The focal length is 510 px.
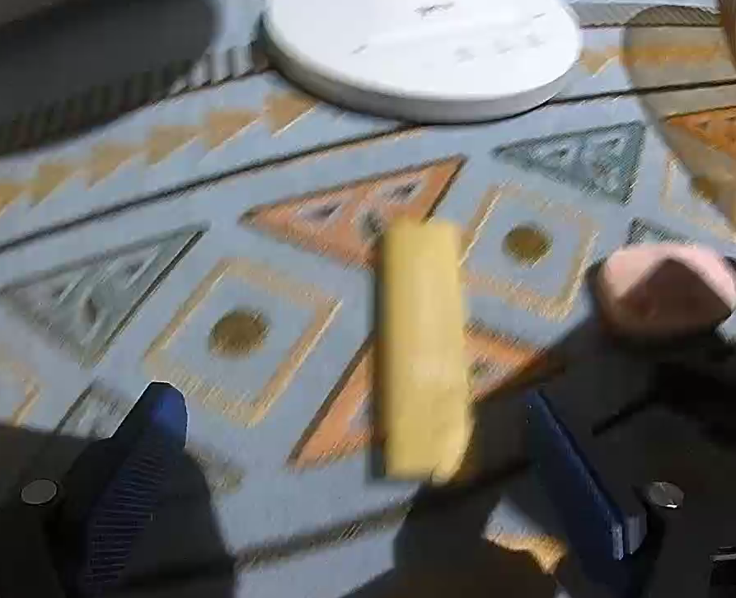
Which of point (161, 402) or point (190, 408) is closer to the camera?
point (161, 402)

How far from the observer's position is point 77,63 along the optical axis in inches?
8.50

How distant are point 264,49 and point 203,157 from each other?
7.5 centimetres

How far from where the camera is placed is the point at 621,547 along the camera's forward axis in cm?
6.8

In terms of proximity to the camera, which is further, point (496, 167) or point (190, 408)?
point (496, 167)

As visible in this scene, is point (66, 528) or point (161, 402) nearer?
point (66, 528)

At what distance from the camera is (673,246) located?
15.6 centimetres

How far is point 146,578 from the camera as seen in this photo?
0.112 meters

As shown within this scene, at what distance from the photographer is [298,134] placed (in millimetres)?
190

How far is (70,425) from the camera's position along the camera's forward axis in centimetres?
13.1

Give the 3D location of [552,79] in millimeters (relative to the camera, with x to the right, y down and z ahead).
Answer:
(79, -91, 189)

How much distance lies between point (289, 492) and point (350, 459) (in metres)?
0.019

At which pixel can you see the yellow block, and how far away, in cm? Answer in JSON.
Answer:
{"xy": [422, 351], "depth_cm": 13.5}

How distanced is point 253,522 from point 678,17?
0.378m

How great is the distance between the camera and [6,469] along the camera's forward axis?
0.122 meters

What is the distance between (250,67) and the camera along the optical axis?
0.211 metres

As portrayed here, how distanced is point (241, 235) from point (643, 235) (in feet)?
0.481

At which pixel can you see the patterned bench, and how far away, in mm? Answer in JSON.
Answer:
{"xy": [25, 215], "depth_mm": 169}

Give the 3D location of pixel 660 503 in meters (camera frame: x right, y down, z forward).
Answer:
(0.050, 0.036, 0.071)
